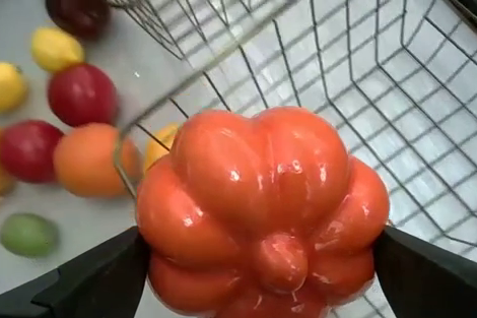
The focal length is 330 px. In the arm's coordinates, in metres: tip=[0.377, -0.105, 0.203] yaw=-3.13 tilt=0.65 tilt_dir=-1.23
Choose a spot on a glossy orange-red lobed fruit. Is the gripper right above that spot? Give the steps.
Glossy orange-red lobed fruit: pixel (262, 217)
Going straight down, the gripper lands at: (261, 240)
Offset right in the image ~ 0.004 m
Offset up in the image ~ 0.004 m
Image right, in the arm's axes = (cos(yaw), sin(yaw)) = (cos(-3.13), sin(-3.13)) = (-1.000, -0.012)
Image up, in the arm's axes = (-sin(yaw), cos(yaw)) = (0.012, -1.000)
Move = offset right * image right + offset up * image up = 0.004 * (-1.000, -0.012) + 0.004 * (0.012, -1.000) = (-0.004, -0.004) m
Target = tip + move = (0.377, -0.105) + (-0.004, -0.004) = (0.373, -0.109) m
Length of the move = sqrt((-0.004)**2 + (-0.004)**2) = 0.006 m
Lined up (within 0.02 m)? 0.006 < 0.02, so yes
